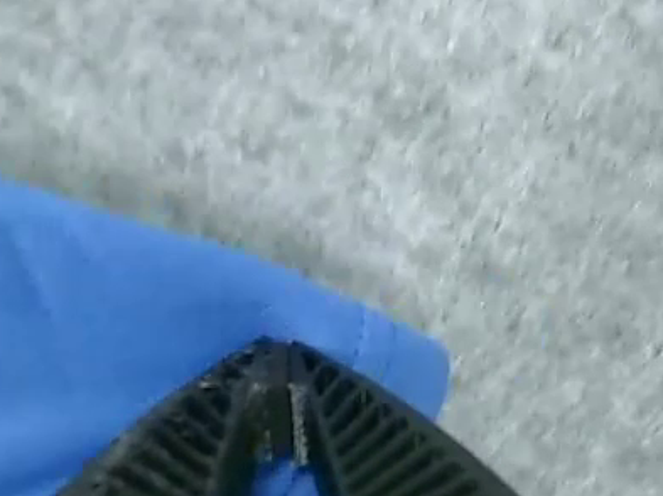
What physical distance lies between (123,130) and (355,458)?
69 millimetres

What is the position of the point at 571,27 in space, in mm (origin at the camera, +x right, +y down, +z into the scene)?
(47, -43, 151)

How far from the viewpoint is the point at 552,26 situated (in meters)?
0.15

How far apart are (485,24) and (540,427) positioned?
82 millimetres

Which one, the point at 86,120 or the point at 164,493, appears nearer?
the point at 164,493

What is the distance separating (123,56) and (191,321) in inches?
1.84

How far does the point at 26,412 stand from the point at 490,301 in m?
0.09

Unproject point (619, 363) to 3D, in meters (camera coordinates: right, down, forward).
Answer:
(0.061, 0.024, 0.161)

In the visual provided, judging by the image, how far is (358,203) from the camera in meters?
0.14

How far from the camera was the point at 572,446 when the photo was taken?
0.16 metres

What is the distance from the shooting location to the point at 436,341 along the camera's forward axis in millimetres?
146

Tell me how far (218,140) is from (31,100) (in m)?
0.03

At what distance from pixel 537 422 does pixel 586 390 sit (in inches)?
0.50

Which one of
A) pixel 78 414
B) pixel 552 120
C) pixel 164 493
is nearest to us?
pixel 164 493

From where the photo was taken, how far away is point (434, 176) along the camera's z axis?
0.483ft

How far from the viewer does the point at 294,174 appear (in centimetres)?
14.0

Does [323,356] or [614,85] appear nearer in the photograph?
[323,356]

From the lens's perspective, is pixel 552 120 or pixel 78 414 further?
pixel 552 120

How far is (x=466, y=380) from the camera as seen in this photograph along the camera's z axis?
152 millimetres

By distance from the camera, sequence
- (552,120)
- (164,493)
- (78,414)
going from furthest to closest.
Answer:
1. (552,120)
2. (78,414)
3. (164,493)

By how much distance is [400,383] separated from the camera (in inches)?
5.38

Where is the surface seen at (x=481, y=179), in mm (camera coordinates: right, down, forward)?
(29, -13, 150)

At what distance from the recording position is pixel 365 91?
0.14 metres
